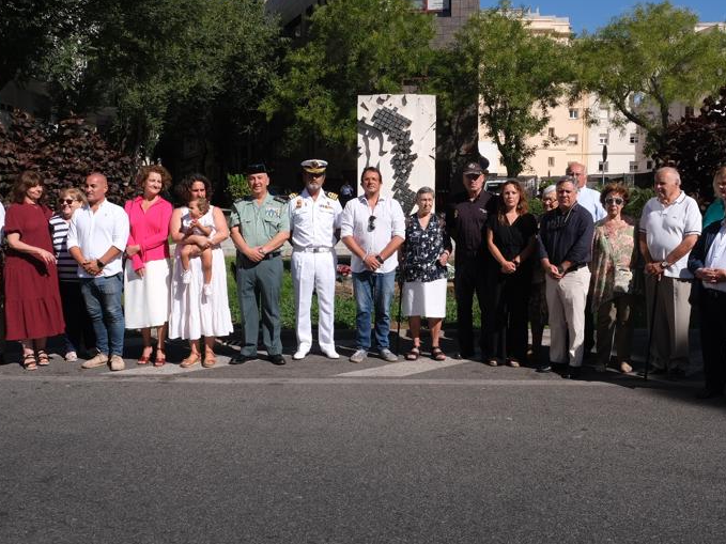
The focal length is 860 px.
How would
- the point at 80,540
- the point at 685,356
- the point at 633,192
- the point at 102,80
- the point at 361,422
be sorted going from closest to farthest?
the point at 80,540, the point at 361,422, the point at 685,356, the point at 633,192, the point at 102,80

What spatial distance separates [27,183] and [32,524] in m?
4.89

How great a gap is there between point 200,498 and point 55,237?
4752 millimetres

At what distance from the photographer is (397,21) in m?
37.6

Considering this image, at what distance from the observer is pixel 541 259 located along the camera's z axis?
797cm

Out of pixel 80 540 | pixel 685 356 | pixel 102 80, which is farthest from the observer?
pixel 102 80

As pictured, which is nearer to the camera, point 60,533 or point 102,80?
point 60,533

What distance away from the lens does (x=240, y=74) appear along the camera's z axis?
44948 millimetres

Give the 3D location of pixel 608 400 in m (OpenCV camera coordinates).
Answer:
(1.94, 1.01, 6.81)

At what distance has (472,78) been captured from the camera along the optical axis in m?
39.6

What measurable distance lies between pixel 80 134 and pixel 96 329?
5.71 meters

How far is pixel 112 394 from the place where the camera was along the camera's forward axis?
704 centimetres

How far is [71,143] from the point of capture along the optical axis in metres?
12.9

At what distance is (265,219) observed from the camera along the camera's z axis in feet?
27.8

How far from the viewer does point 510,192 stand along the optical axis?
825 centimetres

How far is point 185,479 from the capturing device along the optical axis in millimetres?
4864

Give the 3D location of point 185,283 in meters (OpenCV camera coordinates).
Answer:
(-1.69, 0.11, 8.24)

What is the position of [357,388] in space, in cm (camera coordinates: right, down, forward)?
(-5, 98, 726)

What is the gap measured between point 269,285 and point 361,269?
38.1 inches

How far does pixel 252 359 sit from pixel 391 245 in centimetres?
180

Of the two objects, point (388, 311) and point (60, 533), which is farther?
point (388, 311)

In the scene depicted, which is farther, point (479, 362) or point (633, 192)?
point (633, 192)

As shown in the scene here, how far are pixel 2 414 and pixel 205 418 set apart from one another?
154 cm
